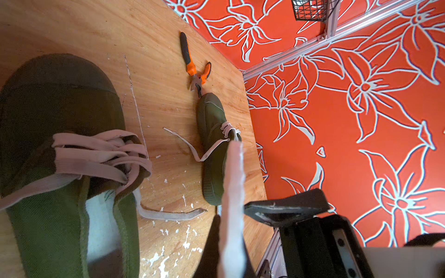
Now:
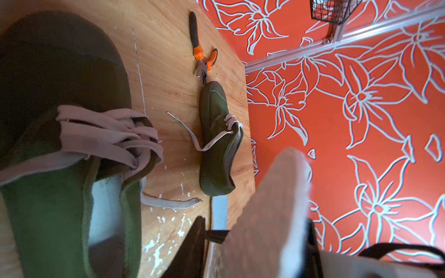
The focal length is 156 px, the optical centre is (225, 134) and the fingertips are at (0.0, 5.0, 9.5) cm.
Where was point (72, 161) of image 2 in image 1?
[67, 181]
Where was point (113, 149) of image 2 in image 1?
[101, 167]
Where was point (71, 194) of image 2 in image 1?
[69, 212]
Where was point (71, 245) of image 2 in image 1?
[70, 260]
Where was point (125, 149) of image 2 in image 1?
[113, 166]
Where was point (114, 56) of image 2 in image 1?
[105, 84]
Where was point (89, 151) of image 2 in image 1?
[80, 171]
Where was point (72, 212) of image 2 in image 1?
[71, 229]
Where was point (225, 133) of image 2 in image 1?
[221, 141]
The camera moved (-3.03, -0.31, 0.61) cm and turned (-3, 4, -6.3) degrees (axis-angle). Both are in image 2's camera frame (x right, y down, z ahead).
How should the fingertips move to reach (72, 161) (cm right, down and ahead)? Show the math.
Same point in image 1: (67, 181)
Lens distortion: small
With the camera's turn undone = (67, 181) rotated by (3, -4, 6.3) degrees = (41, 156)
Parallax in x = 41 - 72 = -31 px
Pixels from centre = 41 - 225 = -184 px
Depth = (focal length * move right - pixels from centre * move ahead) / parallax = (156 * (-3.03) - (-184) * 0.61) / (-31) = (-472.68 - (-112.24)) / (-31) = -360.44 / (-31) = 11.6 cm
Right of the camera = (x - centre x) * depth / focal length = (72 - 225) * 11.6 / 156 = -11.4 cm
Down from the camera = (y - centre y) * depth / focal length = (161 - 134) * 11.6 / 156 = 2.0 cm
Offset = (right, down, depth) - fingertips = (-11.4, 2.0, 11.6) - (0.0, 5.0, 9.5) = (-11.4, -3.0, 2.1) cm
If I closed now, would that point be between the fingertips? no
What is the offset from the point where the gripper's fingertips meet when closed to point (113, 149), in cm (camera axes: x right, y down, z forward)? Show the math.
Same point in image 1: (101, 167)
Lens distortion: small
With the camera's turn undone = (101, 167) rotated by (3, -4, 6.3) degrees = (81, 145)
Parallax in x = 81 - 113 = -32 px
Pixels from centre = 81 - 225 = -144 px
Depth = (focal length * move right - pixels from centre * move ahead) / parallax = (156 * (-3.03) - (-144) * 0.61) / (-32) = (-472.68 - (-87.84)) / (-32) = -384.84 / (-32) = 12.0 cm
Right of the camera = (x - centre x) * depth / focal length = (113 - 225) * 12.0 / 156 = -8.6 cm
Down from the camera = (y - centre y) * depth / focal length = (149 - 134) * 12.0 / 156 = 1.2 cm
Offset = (right, down, depth) - fingertips = (-8.6, 1.2, 12.0) - (0.0, 5.0, 9.5) = (-8.6, -3.8, 2.5) cm
If I closed now, would that point be between the fingertips? no
